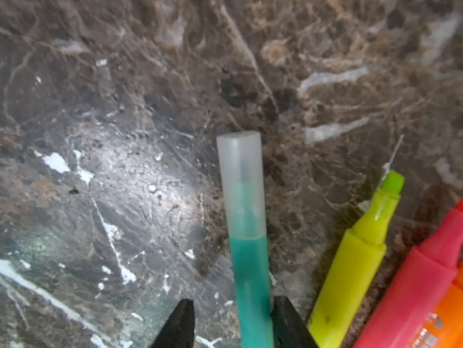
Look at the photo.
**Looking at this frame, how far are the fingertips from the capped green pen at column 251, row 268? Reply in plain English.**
2.2 cm, roughly.

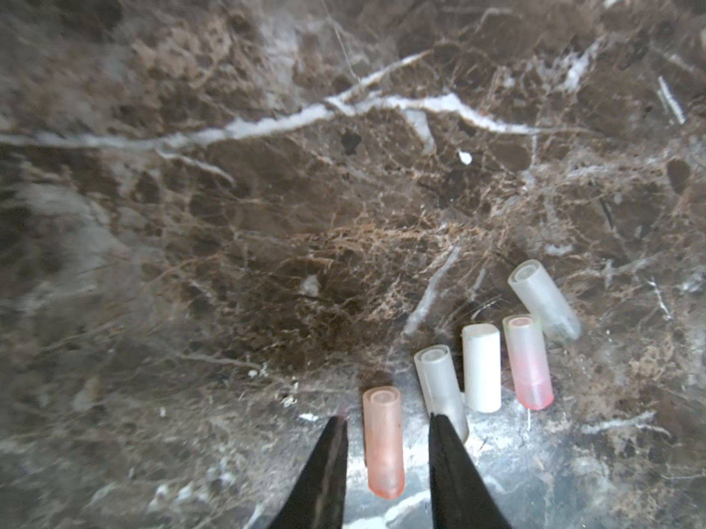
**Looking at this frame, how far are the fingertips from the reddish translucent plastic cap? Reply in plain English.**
2.1 cm, roughly.

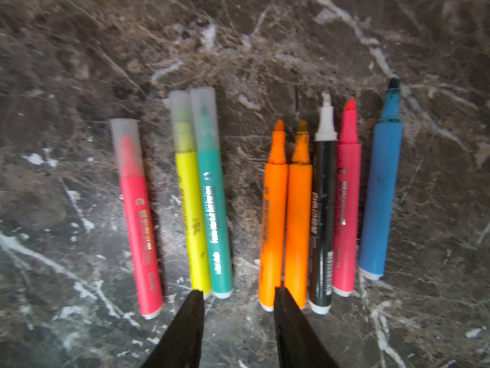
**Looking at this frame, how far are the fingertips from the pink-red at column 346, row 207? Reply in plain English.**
8.7 cm, roughly.

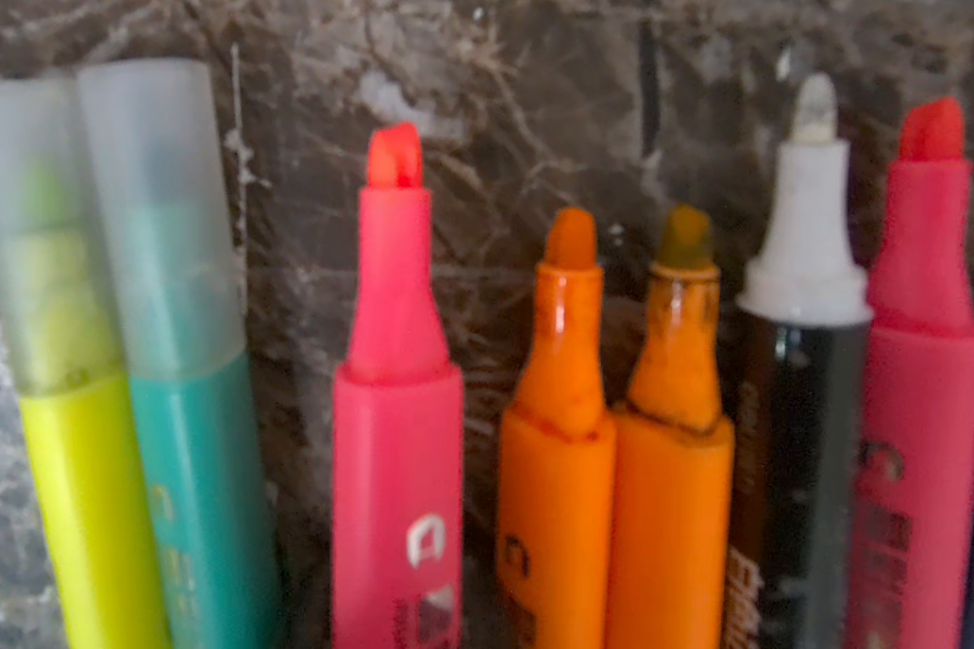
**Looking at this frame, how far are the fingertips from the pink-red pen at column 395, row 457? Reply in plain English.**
4.0 cm, roughly.

